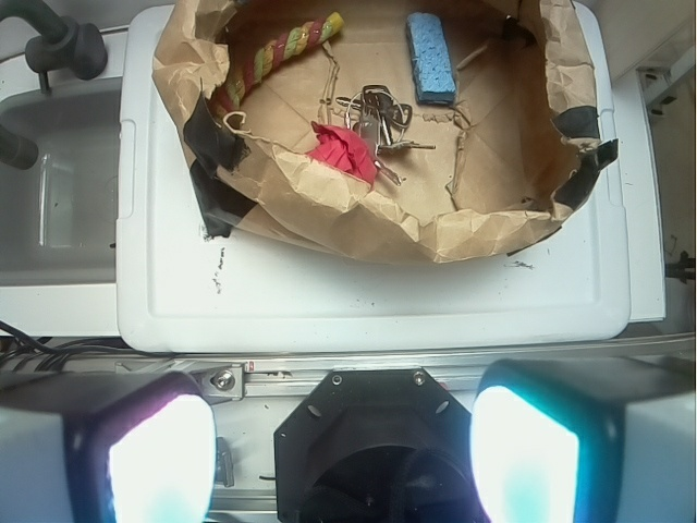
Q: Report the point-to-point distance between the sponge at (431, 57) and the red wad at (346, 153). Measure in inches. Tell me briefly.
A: Somewhere around 4.5 inches.
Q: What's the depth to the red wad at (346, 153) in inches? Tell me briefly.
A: Depth: 9.6 inches.
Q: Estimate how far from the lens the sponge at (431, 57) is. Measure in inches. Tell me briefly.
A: Approximately 10.7 inches.
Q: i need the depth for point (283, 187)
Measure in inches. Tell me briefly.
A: Roughly 7.5 inches.
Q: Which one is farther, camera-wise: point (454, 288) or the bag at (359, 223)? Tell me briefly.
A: Point (454, 288), it's more distant.
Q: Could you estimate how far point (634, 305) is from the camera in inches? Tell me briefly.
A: It's about 11.0 inches away.
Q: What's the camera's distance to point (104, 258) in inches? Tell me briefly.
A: Maybe 11.4 inches.
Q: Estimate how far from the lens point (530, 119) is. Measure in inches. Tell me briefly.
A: Around 11.2 inches.
